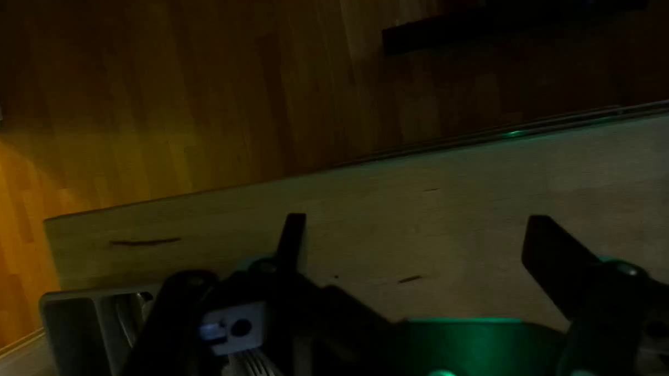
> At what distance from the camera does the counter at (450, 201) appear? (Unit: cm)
It's about 33.6 centimetres away.
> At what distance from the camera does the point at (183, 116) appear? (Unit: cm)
It's about 107.2 centimetres away.
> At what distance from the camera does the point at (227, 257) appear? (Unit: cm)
It's about 38.5 centimetres away.
